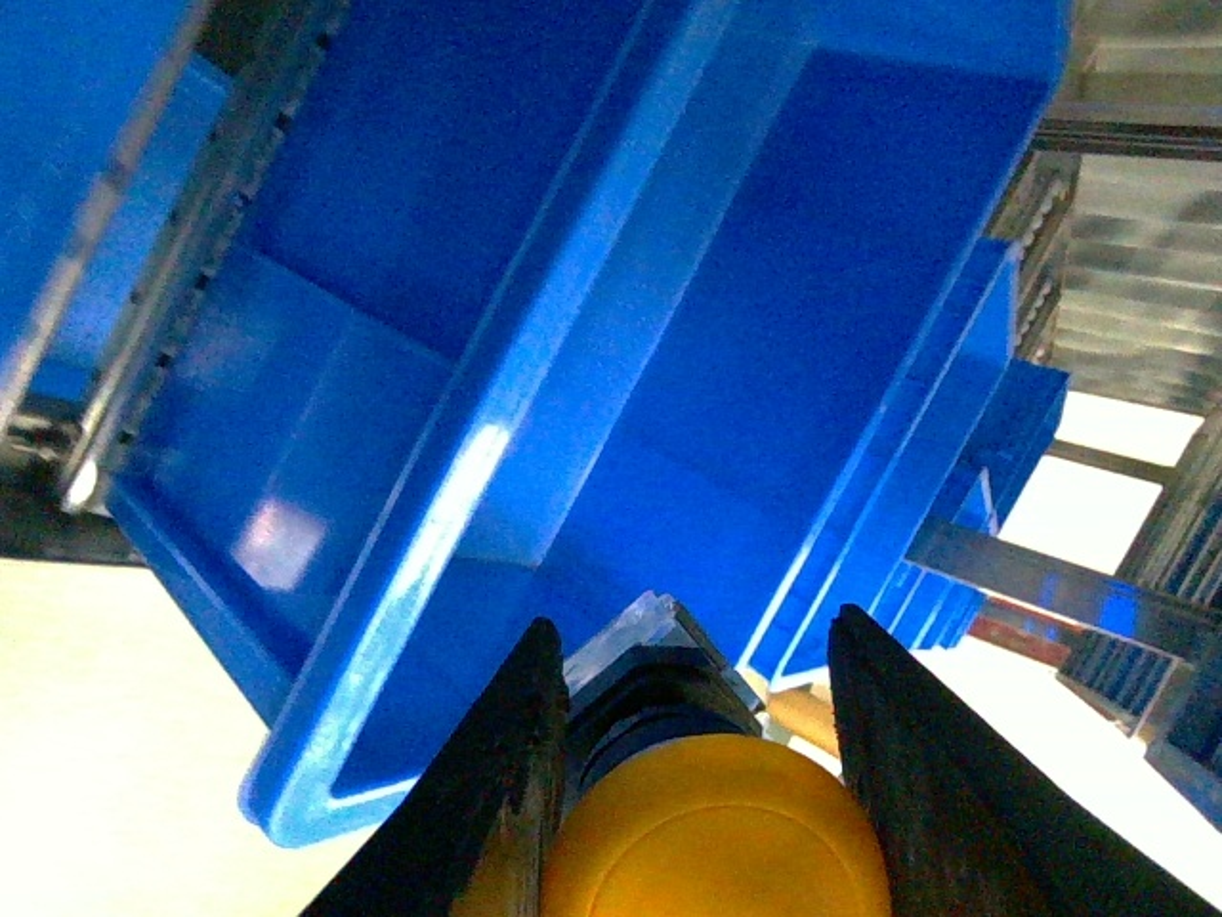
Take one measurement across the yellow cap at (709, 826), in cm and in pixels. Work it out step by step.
Actual span ~ 3.1 cm
Edge pixels: (564, 826), (869, 826)
Span in pixels = 869 - 564 = 305 px
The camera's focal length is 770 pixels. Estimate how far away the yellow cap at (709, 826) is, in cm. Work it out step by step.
Distance from the camera = focal length * actual span / span in pixels = 770 * 3.1 / 305 = 7.8 cm
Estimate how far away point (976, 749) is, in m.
0.069
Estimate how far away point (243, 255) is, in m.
0.294
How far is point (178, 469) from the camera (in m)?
0.289
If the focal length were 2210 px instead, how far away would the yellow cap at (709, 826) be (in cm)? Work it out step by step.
Distance from the camera = focal length * actual span / span in pixels = 2210 * 3.1 / 305 = 22.5 cm
